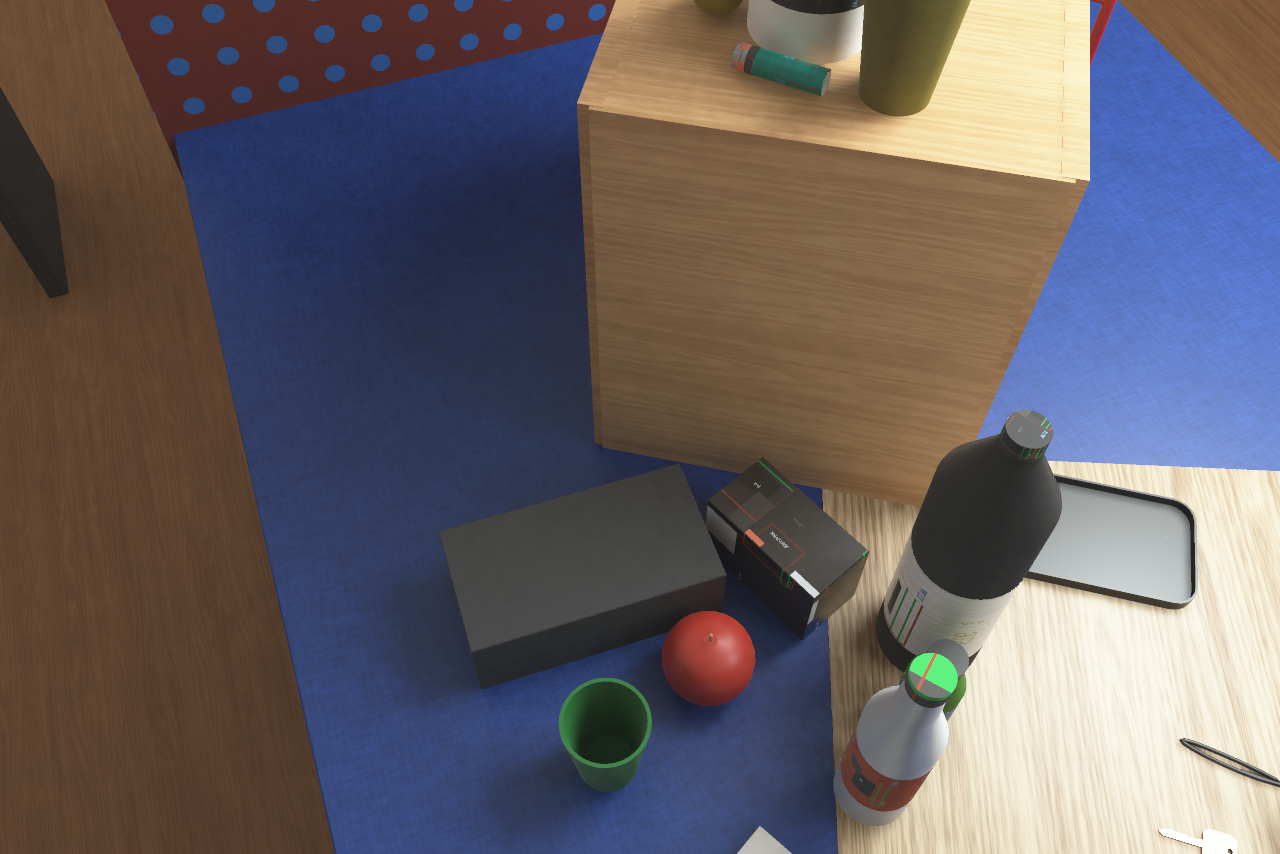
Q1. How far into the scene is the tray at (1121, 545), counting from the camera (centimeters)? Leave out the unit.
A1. 103.4

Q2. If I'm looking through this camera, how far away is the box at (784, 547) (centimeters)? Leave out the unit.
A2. 94.3

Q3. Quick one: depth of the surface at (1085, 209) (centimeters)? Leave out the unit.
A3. 127.7

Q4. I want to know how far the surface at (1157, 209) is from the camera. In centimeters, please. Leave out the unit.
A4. 127.8

